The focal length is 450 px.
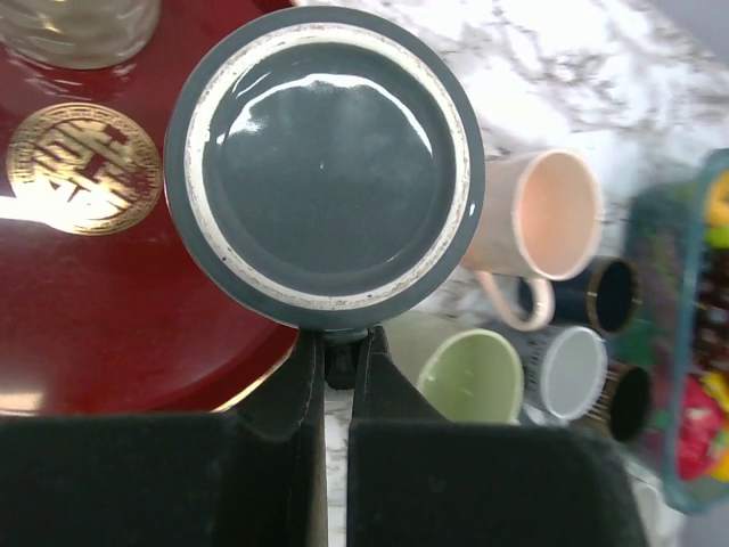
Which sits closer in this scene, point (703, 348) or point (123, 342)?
point (123, 342)

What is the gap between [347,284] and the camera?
112 millimetres

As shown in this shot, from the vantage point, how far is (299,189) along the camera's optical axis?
0.360ft

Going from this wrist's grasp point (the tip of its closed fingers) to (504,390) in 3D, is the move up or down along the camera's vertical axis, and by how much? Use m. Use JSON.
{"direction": "down", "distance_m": 0.057}

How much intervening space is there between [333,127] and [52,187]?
20.0 centimetres

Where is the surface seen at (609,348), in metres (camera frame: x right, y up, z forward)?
(0.265, -0.075, 0.483)

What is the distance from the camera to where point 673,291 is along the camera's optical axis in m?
0.421

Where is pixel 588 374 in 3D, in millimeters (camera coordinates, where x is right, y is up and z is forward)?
(170, -73, 341)

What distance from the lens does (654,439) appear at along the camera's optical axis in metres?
0.426

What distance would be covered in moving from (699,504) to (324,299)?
1.791 ft

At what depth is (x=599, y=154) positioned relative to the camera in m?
0.451

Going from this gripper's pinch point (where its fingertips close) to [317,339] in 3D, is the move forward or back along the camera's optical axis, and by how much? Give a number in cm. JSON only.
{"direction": "back", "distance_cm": 3.0}

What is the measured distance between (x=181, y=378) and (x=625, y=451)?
0.458 metres

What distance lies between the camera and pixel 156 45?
25.0 cm

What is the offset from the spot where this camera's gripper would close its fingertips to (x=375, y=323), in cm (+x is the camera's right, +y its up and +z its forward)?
(0.8, 0.7, -3.3)

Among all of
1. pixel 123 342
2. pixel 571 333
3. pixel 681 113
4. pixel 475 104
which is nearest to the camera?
pixel 123 342

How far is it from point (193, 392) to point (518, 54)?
1.234 feet

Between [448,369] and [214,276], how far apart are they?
0.257 meters

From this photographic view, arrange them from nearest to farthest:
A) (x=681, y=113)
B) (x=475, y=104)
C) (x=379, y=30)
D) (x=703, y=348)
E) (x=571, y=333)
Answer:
(x=379, y=30)
(x=571, y=333)
(x=475, y=104)
(x=703, y=348)
(x=681, y=113)

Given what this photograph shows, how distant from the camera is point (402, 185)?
0.114 m

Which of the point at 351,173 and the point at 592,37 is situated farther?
the point at 592,37

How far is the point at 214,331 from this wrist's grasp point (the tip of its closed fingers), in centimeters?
15.7

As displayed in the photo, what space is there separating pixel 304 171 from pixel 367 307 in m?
0.037

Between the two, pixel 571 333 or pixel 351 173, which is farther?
pixel 571 333

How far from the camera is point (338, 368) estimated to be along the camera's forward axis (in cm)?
10.3

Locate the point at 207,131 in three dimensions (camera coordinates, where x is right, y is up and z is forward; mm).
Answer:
(-37, 34, 102)

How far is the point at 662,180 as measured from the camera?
0.509 m
